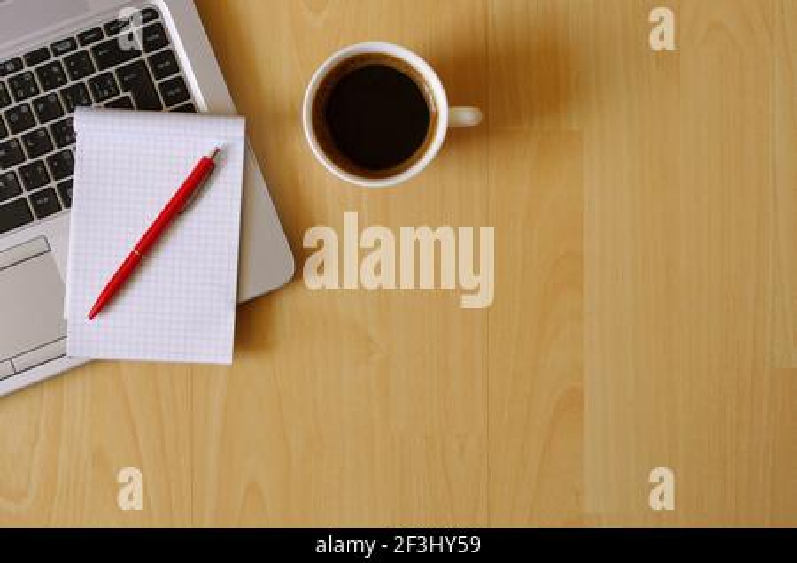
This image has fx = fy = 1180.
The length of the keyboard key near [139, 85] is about three centimetres.
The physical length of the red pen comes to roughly thirteen centimetres.
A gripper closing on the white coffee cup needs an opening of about eight centimetres.
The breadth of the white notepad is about ten centimetres.
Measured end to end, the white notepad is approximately fifteen centimetres.
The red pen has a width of one centimetre.
